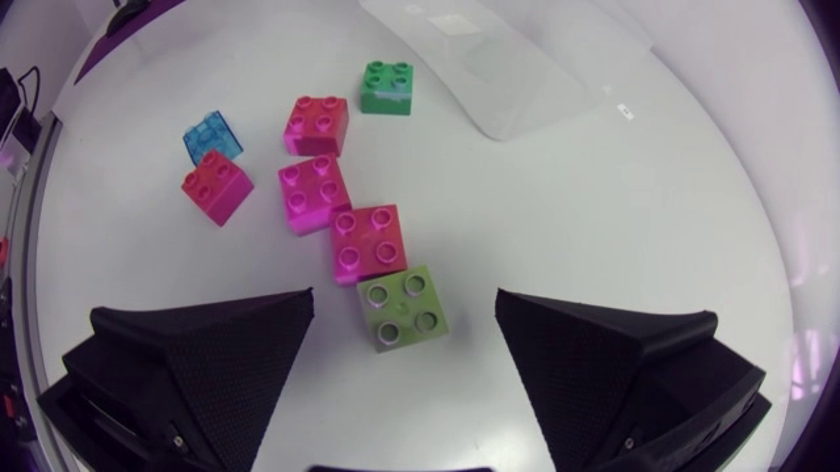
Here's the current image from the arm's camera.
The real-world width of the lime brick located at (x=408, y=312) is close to 3.1 cm.
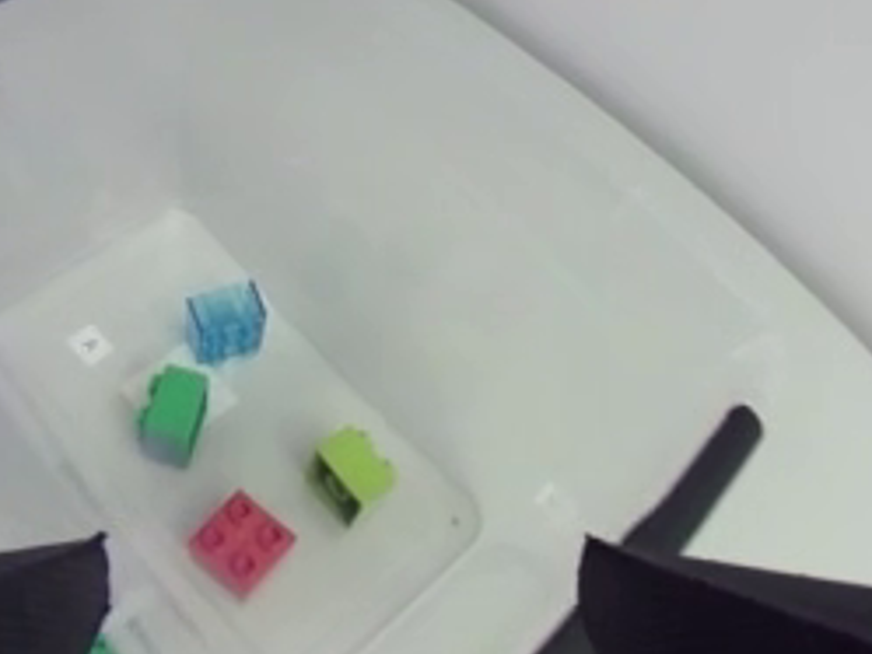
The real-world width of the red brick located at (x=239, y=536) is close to 3.3 cm.
